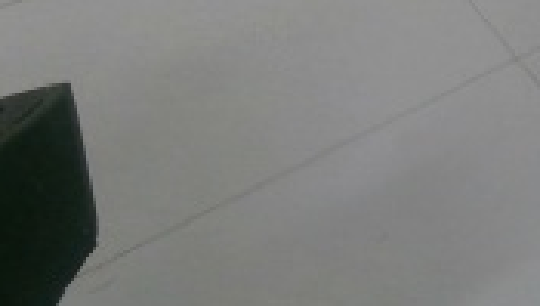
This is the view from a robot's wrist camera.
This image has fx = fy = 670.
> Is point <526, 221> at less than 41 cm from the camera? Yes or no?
yes
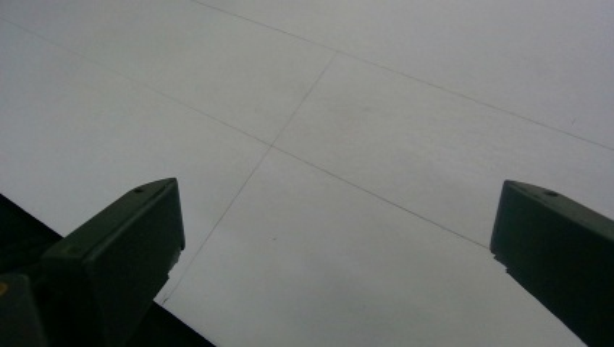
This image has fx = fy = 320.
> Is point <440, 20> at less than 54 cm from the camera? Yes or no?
yes
